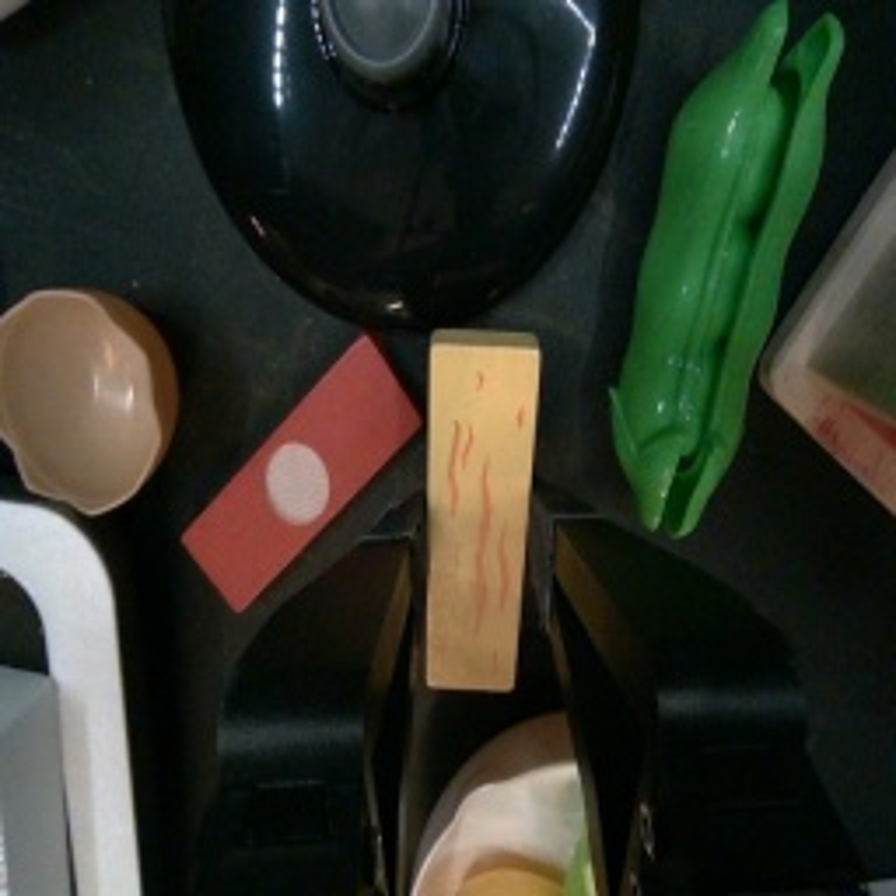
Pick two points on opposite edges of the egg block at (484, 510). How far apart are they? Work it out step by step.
Physical size ≈ 2.3 cm
Edge pixels: (427, 510), (525, 511)
Size in the image = √((525 − 427)² + (511 − 510)²) = 98 px
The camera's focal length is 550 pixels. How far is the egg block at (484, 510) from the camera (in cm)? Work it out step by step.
Distance from the camera = focal length × physical size ÷ size in the image = 550 × 2.3 ÷ 98 = 12.9 cm
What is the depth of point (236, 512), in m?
0.158
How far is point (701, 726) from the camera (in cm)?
7.1
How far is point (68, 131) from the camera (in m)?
0.145
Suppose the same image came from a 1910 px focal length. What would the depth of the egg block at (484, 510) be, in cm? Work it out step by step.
Distance from the camera = focal length × physical size ÷ size in the image = 1910 × 2.3 ÷ 98 = 44.8 cm
